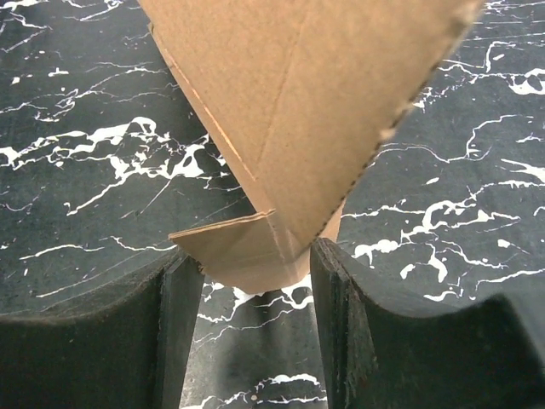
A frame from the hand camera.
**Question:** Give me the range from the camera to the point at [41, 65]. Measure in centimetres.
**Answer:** ~28.2 cm

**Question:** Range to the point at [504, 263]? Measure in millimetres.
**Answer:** ~211 mm

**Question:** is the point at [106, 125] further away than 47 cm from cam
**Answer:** nope

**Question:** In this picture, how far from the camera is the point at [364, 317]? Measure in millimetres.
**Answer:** ~75 mm

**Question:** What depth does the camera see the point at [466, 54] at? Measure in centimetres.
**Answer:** ~28.1 cm

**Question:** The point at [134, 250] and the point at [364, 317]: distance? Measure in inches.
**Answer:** ~7.1 in

